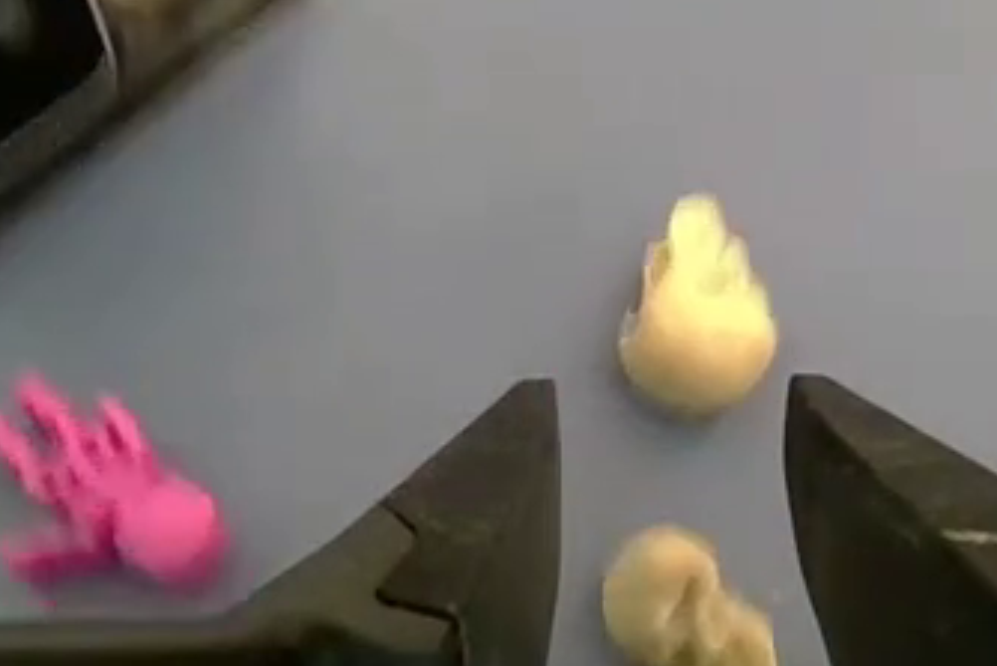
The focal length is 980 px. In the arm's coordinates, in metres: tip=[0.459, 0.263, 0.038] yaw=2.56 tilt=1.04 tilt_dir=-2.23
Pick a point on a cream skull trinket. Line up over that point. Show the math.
Cream skull trinket: pixel (691, 616)
Going straight down, the gripper lands at: (627, 545)
Error right in the image: about 0.007 m
Error up in the image: about -0.011 m
Image right, in the arm's axes = (cos(yaw), sin(yaw)) = (cos(2.56), sin(2.56)) = (-0.836, 0.549)
Image up, in the arm's axes = (-sin(yaw), cos(yaw)) = (-0.549, -0.836)
Move = error right * image right + error up * image up = 0.007 * (-0.836, 0.549) + (-0.011) * (-0.549, -0.836) = (0.000, 0.013) m
Goal = tip + move = (0.459, 0.263) + (0.000, 0.013) = (0.459, 0.276) m
Distance to move = sqrt(0.000^2 + 0.013^2) = 0.013 m
Already lined up (within 0.02 m)? 0.013 < 0.02, so yes
